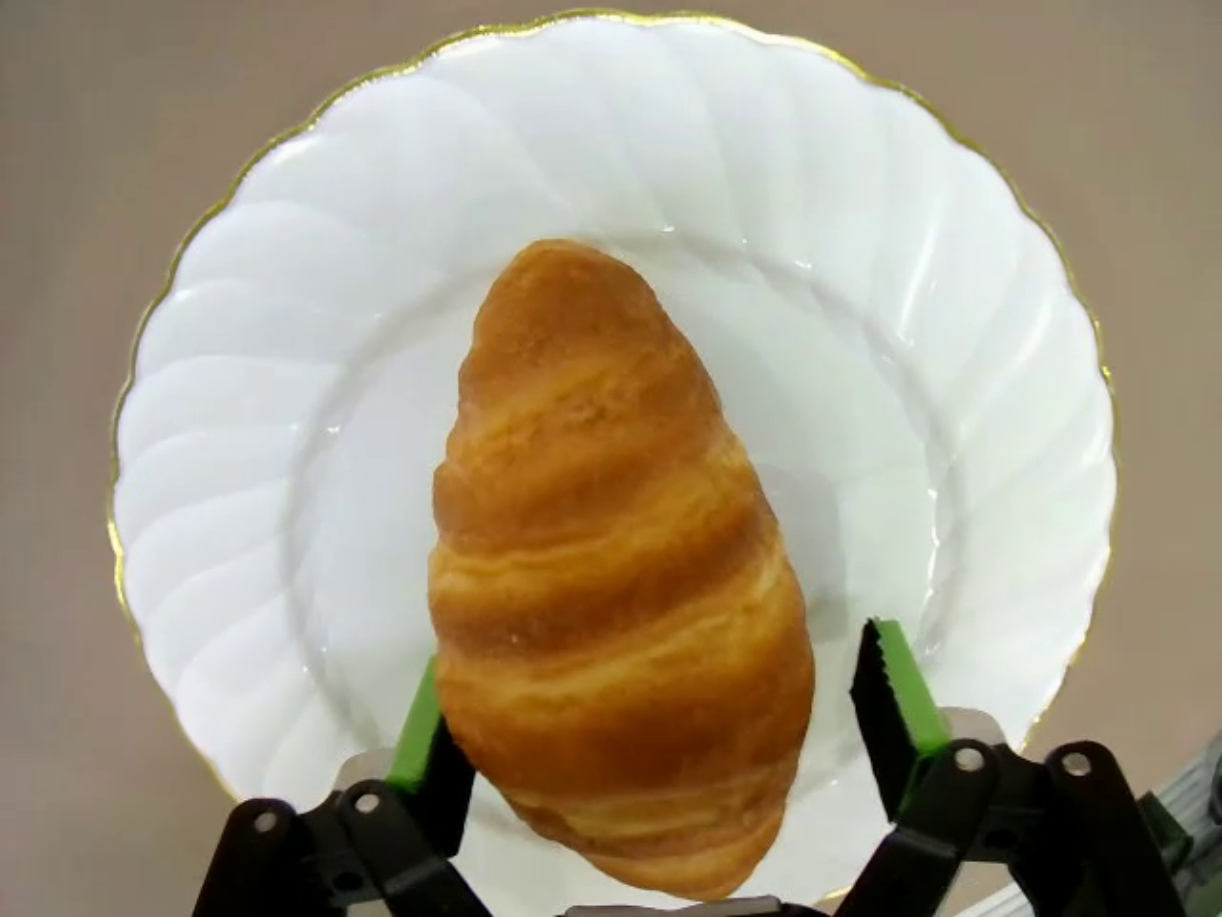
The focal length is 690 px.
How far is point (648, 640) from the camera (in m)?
0.099
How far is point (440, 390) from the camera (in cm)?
12.0
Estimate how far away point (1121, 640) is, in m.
0.165
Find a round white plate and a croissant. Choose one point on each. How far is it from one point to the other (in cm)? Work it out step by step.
Round white plate: pixel (888, 325), depth ≈ 12.0 cm
Croissant: pixel (625, 663), depth ≈ 10.0 cm
Offset across the image ≈ 7.4 cm
Depth offset = 12.0 − 10.0 = 2.0 cm
Distance = √(offset across the image² + depth offset²) = √(7.4² + 2.0²) = 7.7 cm
